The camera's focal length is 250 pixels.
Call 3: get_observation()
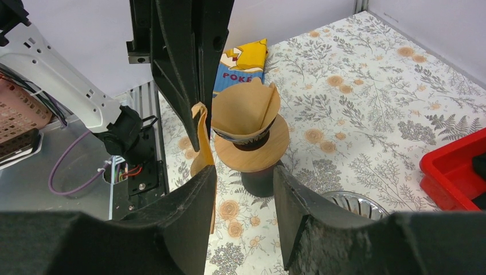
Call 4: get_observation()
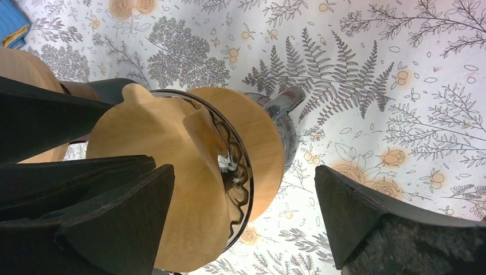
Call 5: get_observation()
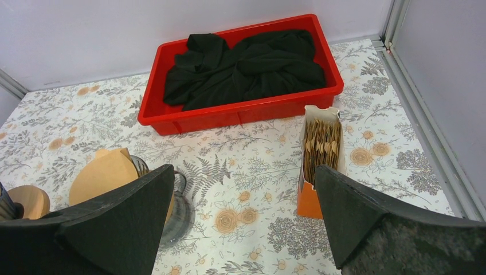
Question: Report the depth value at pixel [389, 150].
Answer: Around 466 millimetres.

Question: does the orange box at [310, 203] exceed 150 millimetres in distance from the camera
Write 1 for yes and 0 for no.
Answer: 1

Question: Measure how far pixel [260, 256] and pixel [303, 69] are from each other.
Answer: Best guess: 381 millimetres.

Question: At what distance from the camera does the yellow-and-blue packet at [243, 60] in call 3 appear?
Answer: 708 millimetres, roughly.

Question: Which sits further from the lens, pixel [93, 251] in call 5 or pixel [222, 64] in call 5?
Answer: Looks like pixel [222, 64] in call 5.

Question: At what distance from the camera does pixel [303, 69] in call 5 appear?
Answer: Looks like 535 millimetres.

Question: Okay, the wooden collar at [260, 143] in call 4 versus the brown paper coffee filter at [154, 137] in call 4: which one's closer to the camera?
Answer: The brown paper coffee filter is closest.

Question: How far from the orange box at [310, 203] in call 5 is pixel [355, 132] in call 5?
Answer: Straight line: 207 millimetres.

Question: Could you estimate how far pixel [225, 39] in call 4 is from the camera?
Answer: Depth: 295 millimetres.

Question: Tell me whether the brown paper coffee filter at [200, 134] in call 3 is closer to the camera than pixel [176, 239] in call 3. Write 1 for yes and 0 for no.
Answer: 0

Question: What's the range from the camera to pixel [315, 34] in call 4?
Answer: Maybe 263 millimetres.

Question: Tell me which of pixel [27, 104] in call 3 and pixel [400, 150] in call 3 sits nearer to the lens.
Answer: Pixel [400, 150] in call 3 is closest.

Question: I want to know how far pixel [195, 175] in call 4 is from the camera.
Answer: 150 millimetres or so.

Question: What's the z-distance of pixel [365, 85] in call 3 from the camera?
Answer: The camera is 593 millimetres from pixel [365, 85] in call 3.

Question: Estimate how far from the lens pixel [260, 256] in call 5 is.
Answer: Close to 404 millimetres.

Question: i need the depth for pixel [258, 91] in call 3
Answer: 352 millimetres, roughly.

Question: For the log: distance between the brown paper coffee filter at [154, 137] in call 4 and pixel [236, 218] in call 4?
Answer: ~66 millimetres

